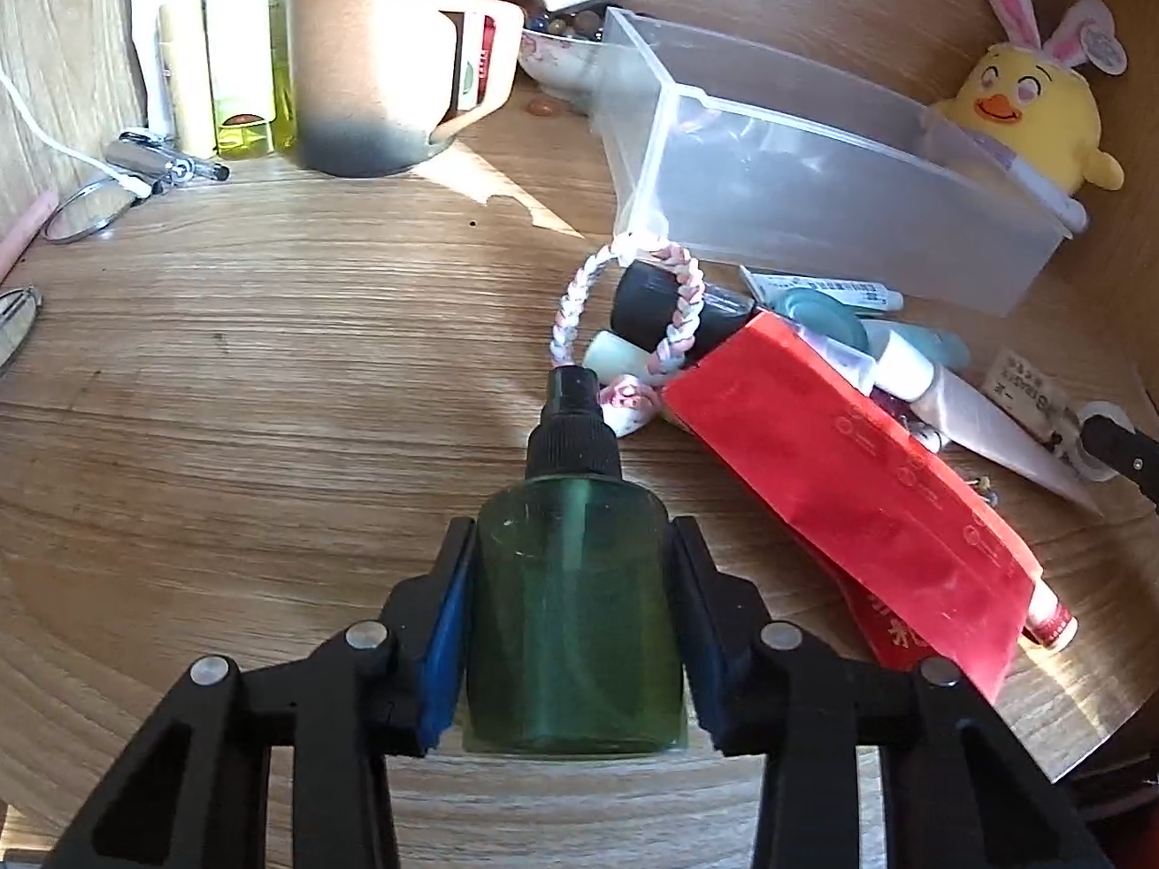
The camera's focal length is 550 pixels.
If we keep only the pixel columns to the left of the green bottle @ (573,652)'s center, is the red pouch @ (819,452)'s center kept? no
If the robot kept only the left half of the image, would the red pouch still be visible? no
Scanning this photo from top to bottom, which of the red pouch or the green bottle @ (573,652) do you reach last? the green bottle
